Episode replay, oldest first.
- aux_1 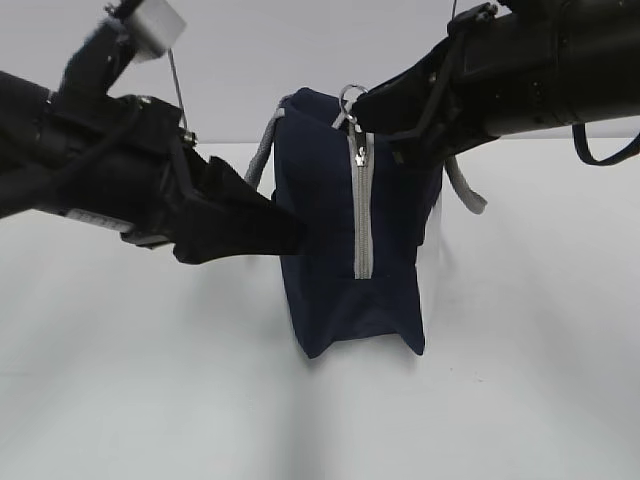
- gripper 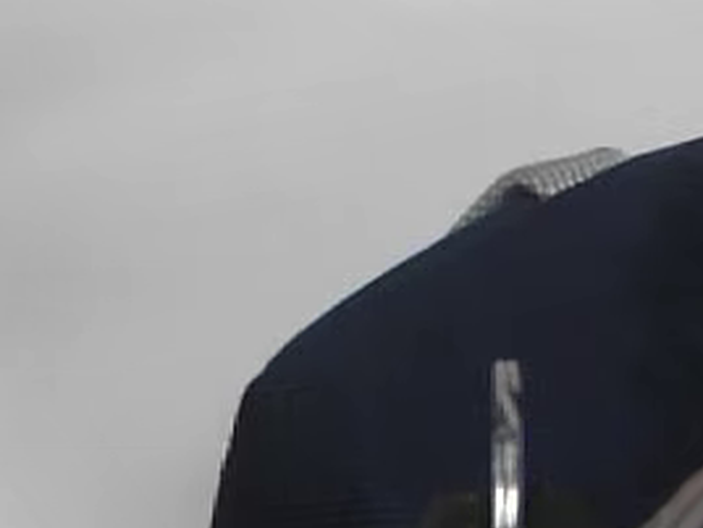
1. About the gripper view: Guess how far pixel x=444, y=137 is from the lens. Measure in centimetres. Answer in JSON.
{"answer_cm": 56.7}
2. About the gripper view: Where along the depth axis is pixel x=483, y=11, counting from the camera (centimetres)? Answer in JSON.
{"answer_cm": 62.4}
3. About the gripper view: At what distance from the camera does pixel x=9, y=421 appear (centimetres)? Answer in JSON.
{"answer_cm": 47.2}
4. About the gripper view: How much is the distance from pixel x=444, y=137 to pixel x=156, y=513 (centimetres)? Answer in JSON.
{"answer_cm": 21.4}
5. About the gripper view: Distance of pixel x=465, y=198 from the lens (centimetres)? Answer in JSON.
{"answer_cm": 54.2}
